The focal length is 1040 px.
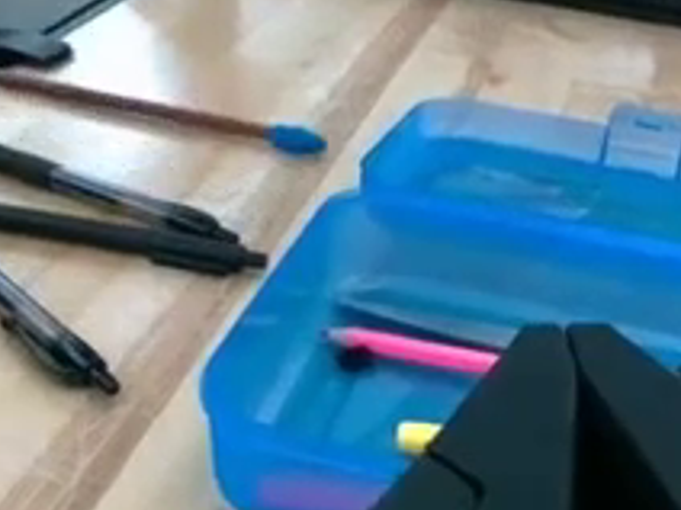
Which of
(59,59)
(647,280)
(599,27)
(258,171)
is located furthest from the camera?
(599,27)

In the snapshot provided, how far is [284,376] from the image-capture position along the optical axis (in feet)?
1.10

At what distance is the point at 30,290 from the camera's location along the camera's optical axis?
0.38 m

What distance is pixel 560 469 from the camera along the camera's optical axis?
0.07 metres

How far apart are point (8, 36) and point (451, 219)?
0.977ft

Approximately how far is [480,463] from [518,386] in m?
0.01

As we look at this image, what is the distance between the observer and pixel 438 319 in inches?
14.40

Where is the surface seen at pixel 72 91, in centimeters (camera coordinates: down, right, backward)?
(-8.0, -12.8, -51.7)

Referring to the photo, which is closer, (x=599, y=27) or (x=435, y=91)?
(x=435, y=91)

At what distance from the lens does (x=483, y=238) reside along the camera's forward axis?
0.37 meters

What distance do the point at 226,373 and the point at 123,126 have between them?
0.740ft

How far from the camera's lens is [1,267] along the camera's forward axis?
0.39 meters

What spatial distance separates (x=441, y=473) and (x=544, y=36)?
601mm

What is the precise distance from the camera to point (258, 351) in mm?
320

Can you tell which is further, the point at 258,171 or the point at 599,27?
the point at 599,27

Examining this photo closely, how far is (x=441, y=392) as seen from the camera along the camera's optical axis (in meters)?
0.34

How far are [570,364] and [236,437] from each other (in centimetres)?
19.6

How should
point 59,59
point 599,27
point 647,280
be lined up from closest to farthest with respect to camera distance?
point 647,280 → point 59,59 → point 599,27

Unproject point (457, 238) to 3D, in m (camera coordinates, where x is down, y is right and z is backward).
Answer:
(-0.006, 0.043, -0.377)

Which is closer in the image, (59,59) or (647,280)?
(647,280)

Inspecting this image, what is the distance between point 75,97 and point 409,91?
0.554ft

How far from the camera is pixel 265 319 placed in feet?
1.06

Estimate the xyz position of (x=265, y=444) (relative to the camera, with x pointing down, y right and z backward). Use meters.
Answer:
(0.048, -0.019, -0.276)
